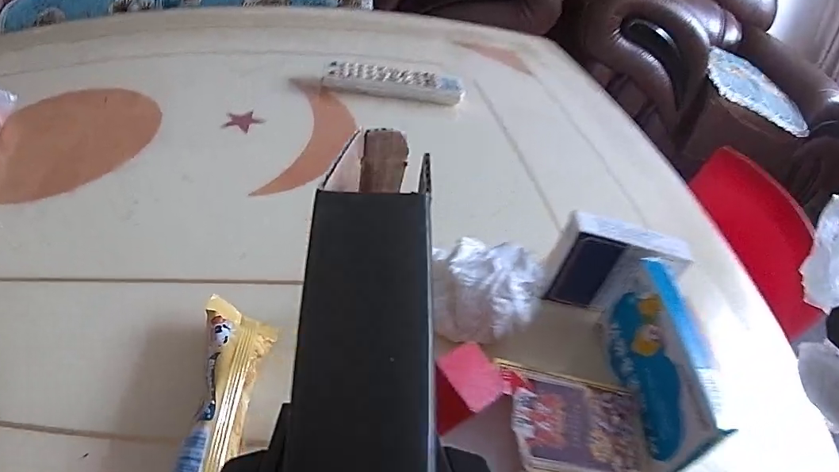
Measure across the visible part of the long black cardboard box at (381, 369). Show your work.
True size: about 2.5 cm
Edge pixels: (293, 366), (432, 371)
Size in the image = sqrt((432 - 293)^2 + (371 - 366)^2) = 139 px
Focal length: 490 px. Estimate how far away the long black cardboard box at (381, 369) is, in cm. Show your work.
Depth = focal length * true size / size in the image = 490 * 2.5 / 139 = 8.8 cm
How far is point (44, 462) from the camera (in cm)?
19.5
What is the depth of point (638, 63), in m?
1.076
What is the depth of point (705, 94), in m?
1.112
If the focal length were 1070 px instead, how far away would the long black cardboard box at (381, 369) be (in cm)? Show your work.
Depth = focal length * true size / size in the image = 1070 * 2.5 / 139 = 19.2 cm
